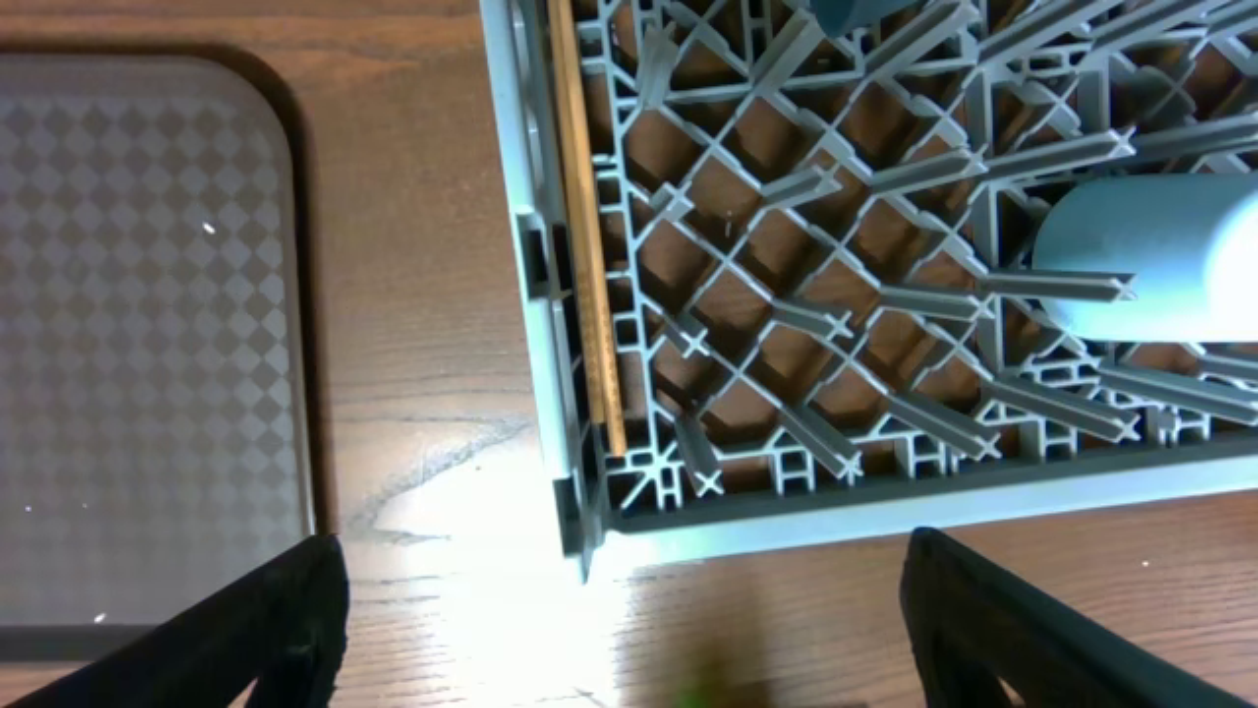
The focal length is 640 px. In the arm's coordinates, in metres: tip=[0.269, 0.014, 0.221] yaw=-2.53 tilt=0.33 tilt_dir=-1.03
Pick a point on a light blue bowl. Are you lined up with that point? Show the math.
Light blue bowl: pixel (1162, 248)
Going straight down, the gripper lands at: (613, 382)
Gap right in the image: about 0.202 m
Gap up in the image: about 0.060 m
Image right, in the arm's axes = (cos(yaw), sin(yaw)) = (cos(-2.53), sin(-2.53)) = (-0.819, -0.574)
Image up, in the arm's axes = (-sin(yaw), cos(yaw)) = (0.574, -0.819)
Move = gap right * image right + gap up * image up = 0.202 * (-0.819, -0.574) + 0.060 * (0.574, -0.819) = (-0.131, -0.165) m
Goal = tip + move = (0.269, 0.014) + (-0.131, -0.165) = (0.138, -0.151) m
Distance to move = sqrt((-0.131)^2 + (-0.165)^2) = 0.211 m
Lined up (within 0.02 m)? 0.211 >= 0.02, so no
